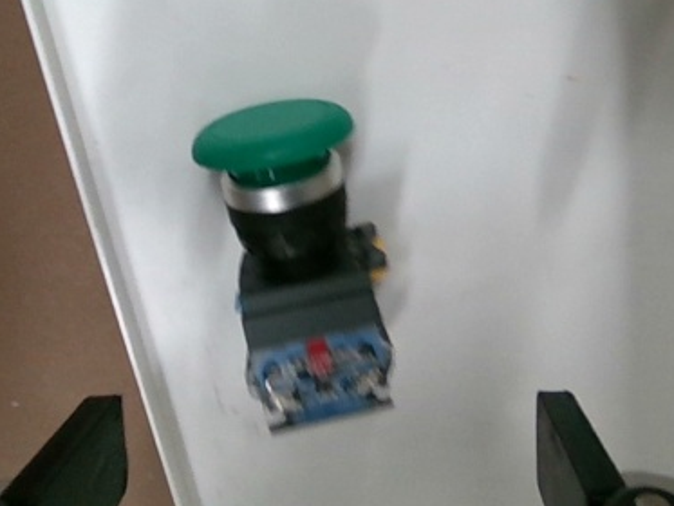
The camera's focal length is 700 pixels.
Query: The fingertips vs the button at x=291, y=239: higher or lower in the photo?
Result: lower
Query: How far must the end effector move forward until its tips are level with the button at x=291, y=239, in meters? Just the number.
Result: 0.031
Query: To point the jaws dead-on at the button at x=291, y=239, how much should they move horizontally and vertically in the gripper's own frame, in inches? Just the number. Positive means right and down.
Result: [-0.5, -1.3]
